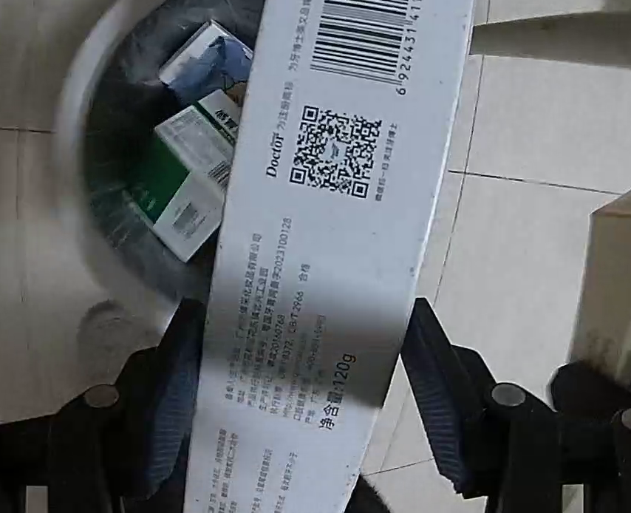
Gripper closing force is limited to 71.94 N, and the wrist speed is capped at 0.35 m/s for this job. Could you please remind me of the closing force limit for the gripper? The gripper's closing force is limited to 71.94 N.
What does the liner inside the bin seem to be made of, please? Thin plastic film.
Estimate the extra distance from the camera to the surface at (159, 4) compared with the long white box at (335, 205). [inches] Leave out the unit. 5.8
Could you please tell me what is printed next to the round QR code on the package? The QR code is actually square rather than round, and the word "Doctor" is printed beside it.
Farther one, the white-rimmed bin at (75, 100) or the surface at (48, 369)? surface at (48, 369)
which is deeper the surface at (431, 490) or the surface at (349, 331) surface at (431, 490)
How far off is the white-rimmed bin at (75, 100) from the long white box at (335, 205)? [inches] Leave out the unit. 8.9
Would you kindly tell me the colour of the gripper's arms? The gripper's arms are black.
